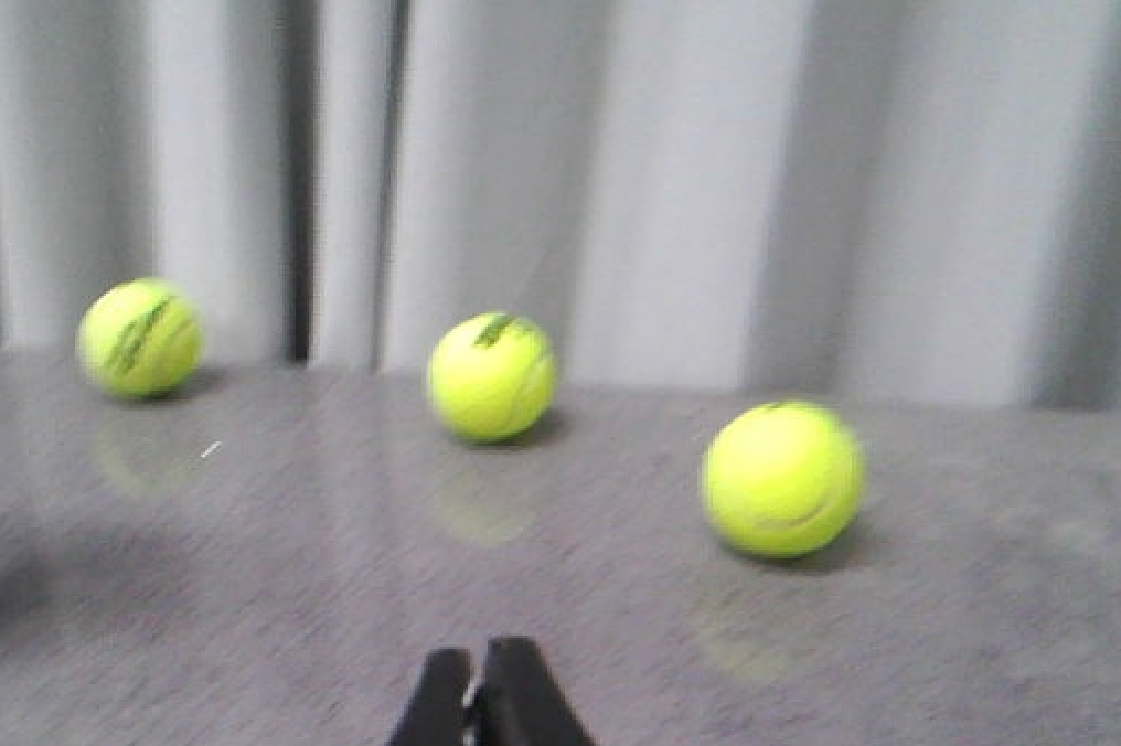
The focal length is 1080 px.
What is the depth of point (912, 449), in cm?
61.0
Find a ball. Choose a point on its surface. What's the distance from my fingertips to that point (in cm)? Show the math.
Where the fingertips would meet: at (508, 727), depth ≈ 11.7 cm
Ball: at (784, 466), depth ≈ 46.3 cm
Forward = object depth − fingertip depth = 46.3 − 11.7 = 34.6 cm
Right of the fingertips ≈ 12.6 cm
Down from the fingertips ≈ -1.6 cm
Straight-line distance = √(forward² + right² + down²) = √(34.6² + 12.6² + (-1.6)²) = 36.9 cm
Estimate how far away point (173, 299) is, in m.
0.641
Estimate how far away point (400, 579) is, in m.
0.466
